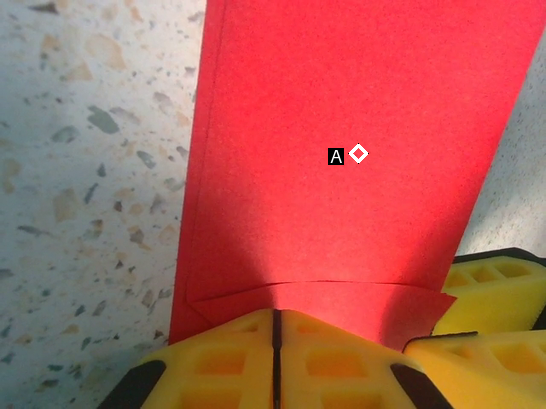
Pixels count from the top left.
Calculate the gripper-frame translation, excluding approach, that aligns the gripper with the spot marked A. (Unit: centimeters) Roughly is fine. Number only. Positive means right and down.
(+2, -4)
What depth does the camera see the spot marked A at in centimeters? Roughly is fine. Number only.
9
